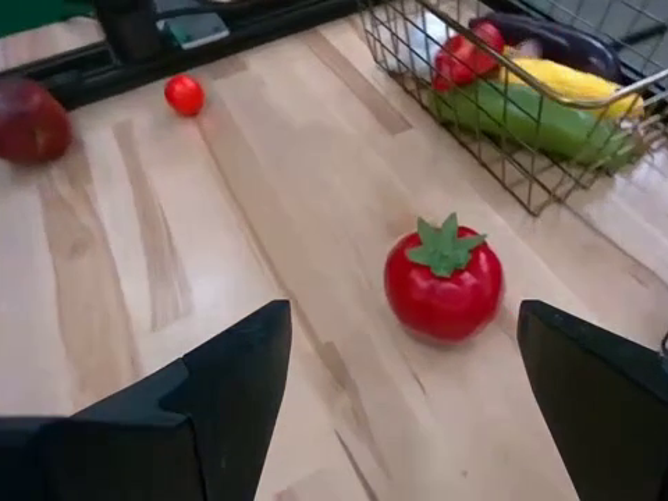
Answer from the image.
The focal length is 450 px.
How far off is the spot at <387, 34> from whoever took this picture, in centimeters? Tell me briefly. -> I'd estimate 47.9 cm.
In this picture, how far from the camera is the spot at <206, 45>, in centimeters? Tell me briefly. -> About 46.8 cm.
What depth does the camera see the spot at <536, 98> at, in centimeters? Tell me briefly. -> The depth is 33.3 cm.
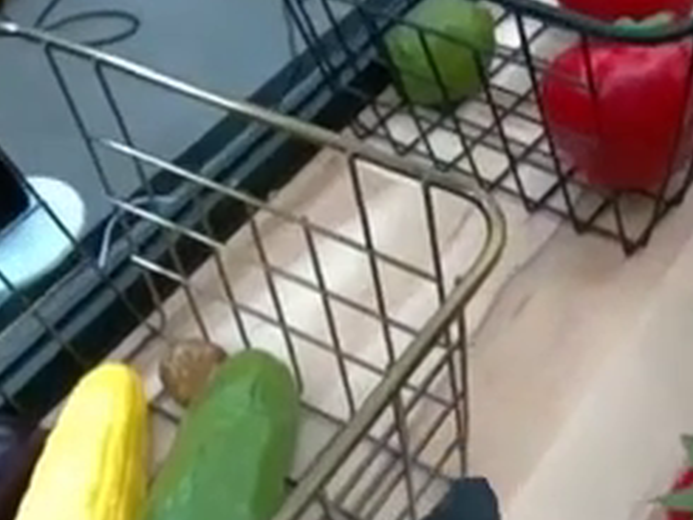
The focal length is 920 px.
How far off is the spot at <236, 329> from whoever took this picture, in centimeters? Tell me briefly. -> I'd estimate 39.4 cm.
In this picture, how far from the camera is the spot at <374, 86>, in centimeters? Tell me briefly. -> About 47.4 cm.
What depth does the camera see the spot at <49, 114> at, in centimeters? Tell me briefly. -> The depth is 217.0 cm.
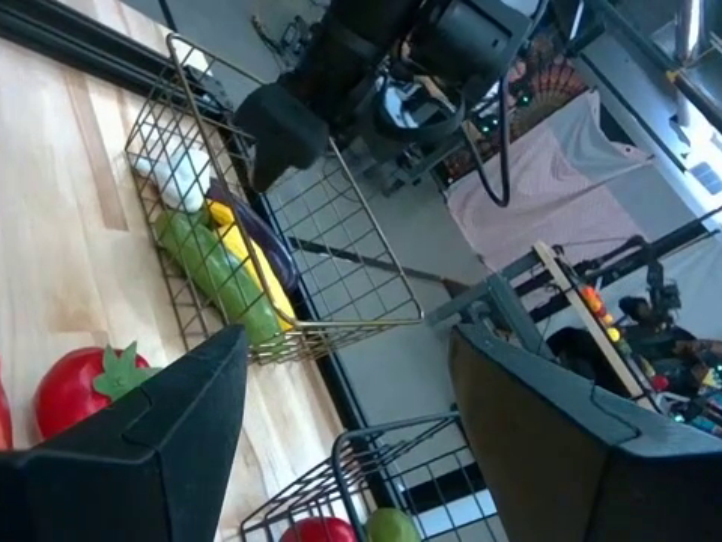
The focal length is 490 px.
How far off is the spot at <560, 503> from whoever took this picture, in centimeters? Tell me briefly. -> I'd estimate 7.6 cm.
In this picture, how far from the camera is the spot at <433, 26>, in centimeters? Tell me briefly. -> About 34.0 cm.
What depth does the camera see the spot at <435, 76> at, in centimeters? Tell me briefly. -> The depth is 36.3 cm.
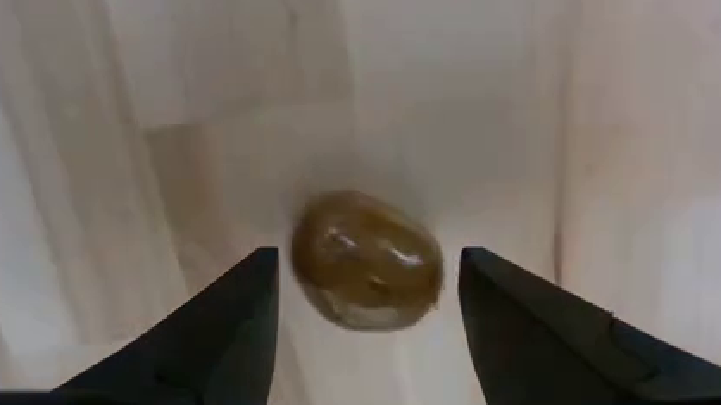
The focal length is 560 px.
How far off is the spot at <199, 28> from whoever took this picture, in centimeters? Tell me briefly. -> I'd estimate 10.8 cm.
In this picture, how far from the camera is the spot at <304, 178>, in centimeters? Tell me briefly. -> About 12.0 cm.
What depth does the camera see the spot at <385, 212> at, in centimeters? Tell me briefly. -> The depth is 11.9 cm.
